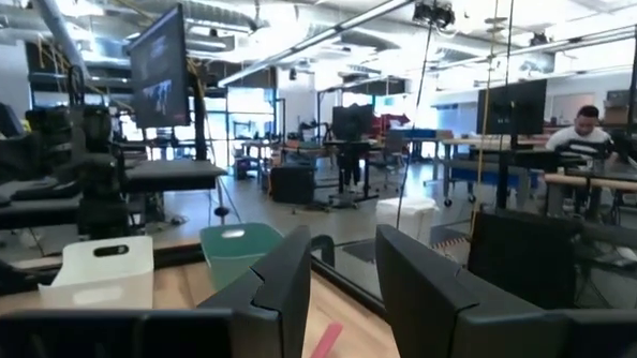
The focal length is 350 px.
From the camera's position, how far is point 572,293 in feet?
6.833

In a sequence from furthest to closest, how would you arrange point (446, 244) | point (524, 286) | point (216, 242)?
point (446, 244)
point (524, 286)
point (216, 242)

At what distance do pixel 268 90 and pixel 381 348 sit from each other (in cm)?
543.4

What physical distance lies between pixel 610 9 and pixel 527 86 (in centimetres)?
303.3

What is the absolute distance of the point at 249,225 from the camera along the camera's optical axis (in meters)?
0.756

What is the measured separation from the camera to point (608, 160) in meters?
2.429

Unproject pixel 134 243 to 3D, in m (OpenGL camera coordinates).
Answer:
(-0.332, -0.117, -0.619)

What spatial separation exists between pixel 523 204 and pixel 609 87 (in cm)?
267.4

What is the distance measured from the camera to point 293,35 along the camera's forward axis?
5093 mm

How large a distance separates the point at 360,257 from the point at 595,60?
4507 millimetres

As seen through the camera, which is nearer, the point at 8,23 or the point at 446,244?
the point at 446,244

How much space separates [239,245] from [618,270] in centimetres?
251.3

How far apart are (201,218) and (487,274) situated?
280.6cm

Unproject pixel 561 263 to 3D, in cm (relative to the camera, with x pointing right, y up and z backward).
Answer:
(144.4, -50.0, -206.5)

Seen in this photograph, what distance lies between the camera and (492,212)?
2.324m

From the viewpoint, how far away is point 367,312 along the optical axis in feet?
1.775

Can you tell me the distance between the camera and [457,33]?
5.282 m

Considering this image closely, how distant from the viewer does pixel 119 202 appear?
2.125ft

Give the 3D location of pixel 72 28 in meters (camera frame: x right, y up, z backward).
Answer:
(-2.952, 1.807, -4.075)

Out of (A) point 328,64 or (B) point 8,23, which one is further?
(A) point 328,64

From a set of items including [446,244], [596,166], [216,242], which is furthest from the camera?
[446,244]

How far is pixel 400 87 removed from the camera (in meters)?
5.562

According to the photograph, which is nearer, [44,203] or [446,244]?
[44,203]
